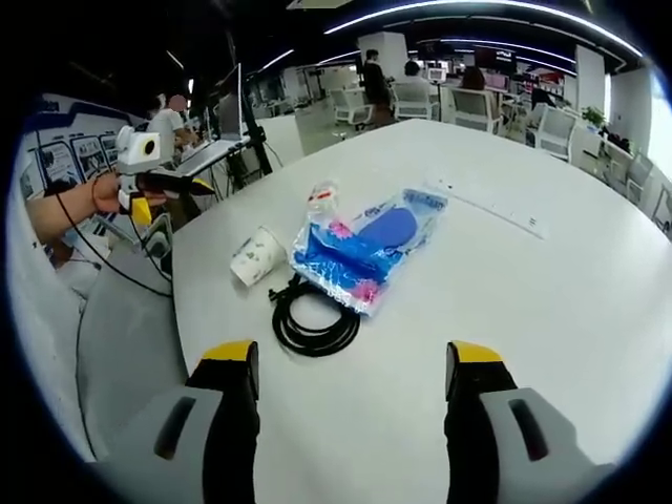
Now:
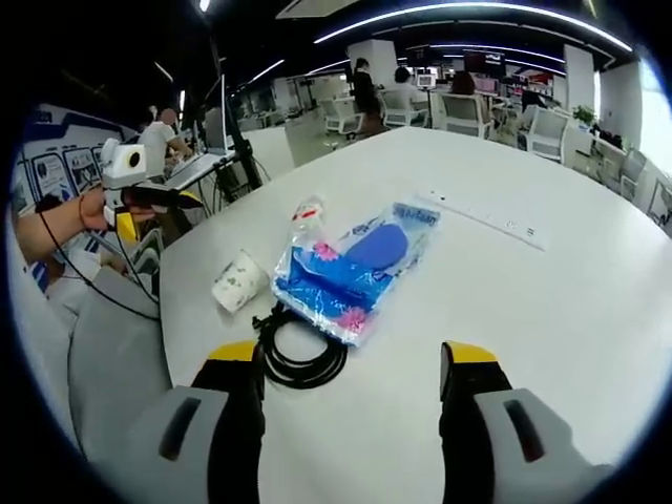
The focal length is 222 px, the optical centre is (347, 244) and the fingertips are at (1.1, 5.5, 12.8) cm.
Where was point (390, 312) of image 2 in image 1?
[401, 286]
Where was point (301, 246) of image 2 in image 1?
[318, 223]
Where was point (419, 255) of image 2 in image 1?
[427, 236]
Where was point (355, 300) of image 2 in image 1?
[369, 272]
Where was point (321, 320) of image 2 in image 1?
[337, 291]
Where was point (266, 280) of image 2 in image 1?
[283, 255]
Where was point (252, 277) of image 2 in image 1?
[270, 252]
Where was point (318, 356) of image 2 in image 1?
[332, 325]
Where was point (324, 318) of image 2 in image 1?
[340, 289]
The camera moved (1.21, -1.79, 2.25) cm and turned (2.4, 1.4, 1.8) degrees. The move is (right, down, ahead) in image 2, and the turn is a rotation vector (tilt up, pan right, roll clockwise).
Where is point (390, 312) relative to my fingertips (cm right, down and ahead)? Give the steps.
In image 1: (401, 286)
Lens distortion: too large to triangulate
Depth by eye ~ 25.9 cm
Right of the camera ~ 5.3 cm
Down from the camera ~ 8.4 cm
From the fingertips = (right, down, depth) - fingertips = (5.3, 8.4, 25.9) - (1.1, 5.5, 12.8) = (4.2, 2.9, 13.1) cm
Between the fingers? no
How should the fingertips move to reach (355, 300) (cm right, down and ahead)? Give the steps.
In image 1: (369, 272)
Lens distortion: too large to triangulate
Depth by eye ~ 24.2 cm
Right of the camera ~ 0.9 cm
Down from the camera ~ 6.3 cm
From the fingertips = (right, down, depth) - fingertips = (0.9, 6.3, 24.2) - (1.1, 5.5, 12.8) = (-0.2, 0.8, 11.4) cm
Between the fingers? no
